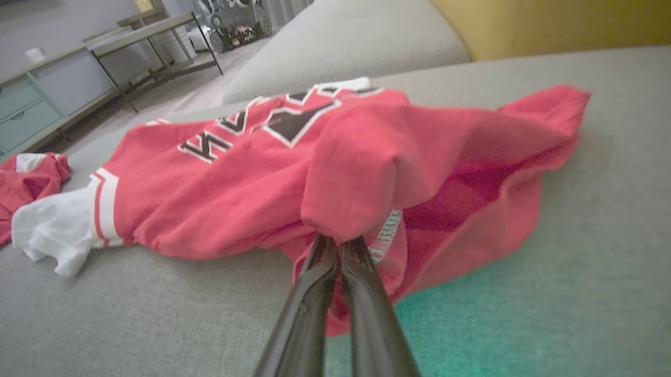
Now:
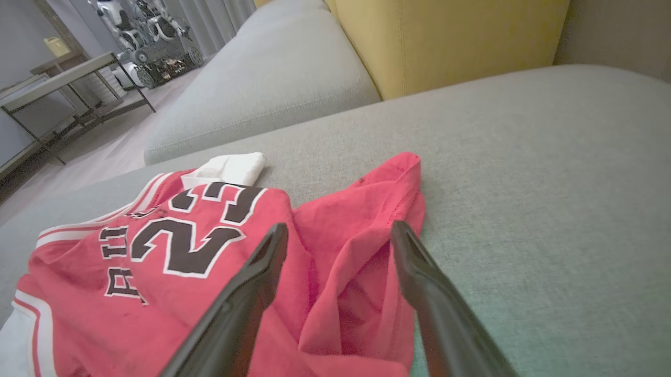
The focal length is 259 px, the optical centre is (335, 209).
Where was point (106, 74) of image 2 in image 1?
[181, 34]
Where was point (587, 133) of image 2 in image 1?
out of view
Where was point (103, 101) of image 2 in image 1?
[175, 60]
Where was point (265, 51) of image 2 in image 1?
[350, 13]
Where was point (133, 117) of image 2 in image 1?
[202, 76]
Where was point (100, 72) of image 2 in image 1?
[177, 31]
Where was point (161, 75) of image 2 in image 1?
[231, 41]
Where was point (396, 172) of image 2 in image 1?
[546, 106]
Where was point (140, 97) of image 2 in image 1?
[211, 59]
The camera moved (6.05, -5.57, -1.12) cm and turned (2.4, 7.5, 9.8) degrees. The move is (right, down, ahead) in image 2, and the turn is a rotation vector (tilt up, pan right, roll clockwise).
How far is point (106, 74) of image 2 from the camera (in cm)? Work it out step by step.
Match in image 1: (181, 34)
Lens distortion: too large to triangulate
Depth ~ 259.6 cm
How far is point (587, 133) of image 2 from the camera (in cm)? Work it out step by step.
Match in image 1: out of view, so can't triangulate
Depth ~ 21.5 cm
